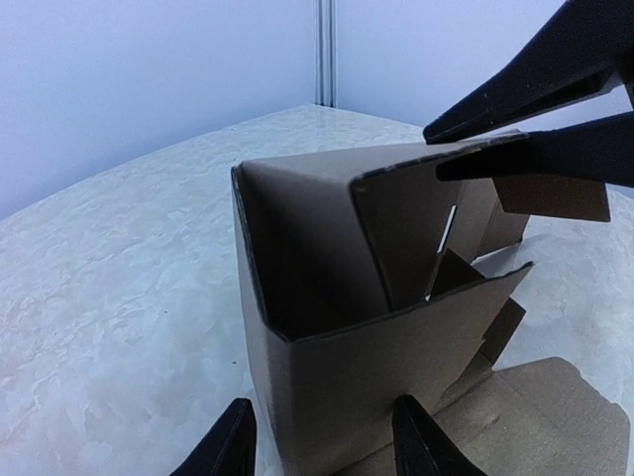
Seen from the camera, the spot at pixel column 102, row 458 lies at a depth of 0.12 m.
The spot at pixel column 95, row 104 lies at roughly 0.37 m from the camera.
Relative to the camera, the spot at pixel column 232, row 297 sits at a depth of 0.21 m.
